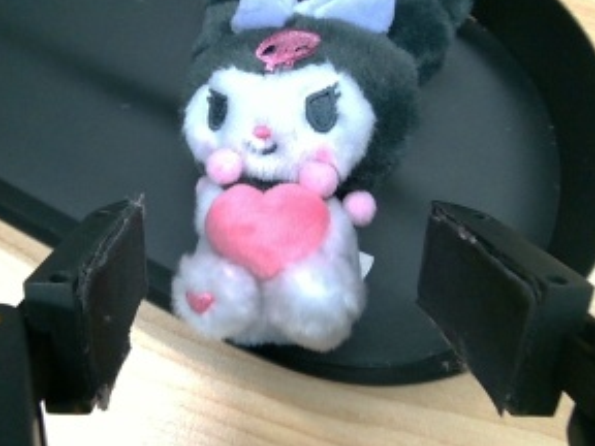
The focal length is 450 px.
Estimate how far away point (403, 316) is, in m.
0.154
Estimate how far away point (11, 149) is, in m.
0.179
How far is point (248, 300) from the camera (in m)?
0.113
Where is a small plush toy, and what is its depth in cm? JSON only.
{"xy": [306, 75], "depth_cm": 12.1}
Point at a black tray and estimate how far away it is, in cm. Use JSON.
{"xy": [1, 71], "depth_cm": 18.6}
